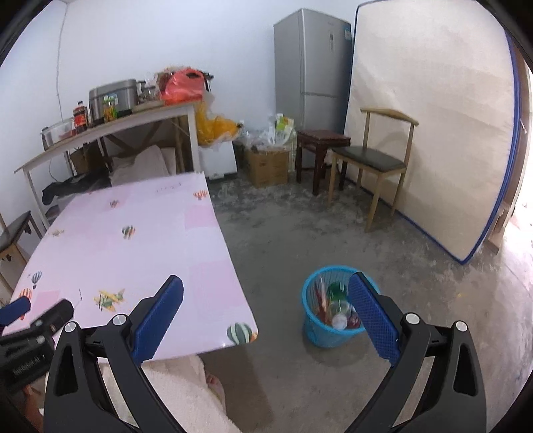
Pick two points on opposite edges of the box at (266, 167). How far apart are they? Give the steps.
True size ~ 28.2 cm
Endpoints: (266, 186), (267, 151)
Size in the image = sqrt((267 - 266)**2 + (186 - 151)**2) = 35 px
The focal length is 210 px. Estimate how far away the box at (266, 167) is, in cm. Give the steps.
Depth = focal length * true size / size in the image = 210 * 28.2 / 35 = 169.2 cm
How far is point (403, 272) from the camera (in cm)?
83.8
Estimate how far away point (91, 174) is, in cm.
92.2
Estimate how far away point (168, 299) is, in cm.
8.9
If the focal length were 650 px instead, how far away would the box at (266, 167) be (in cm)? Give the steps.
Depth = focal length * true size / size in the image = 650 * 28.2 / 35 = 523.7 cm
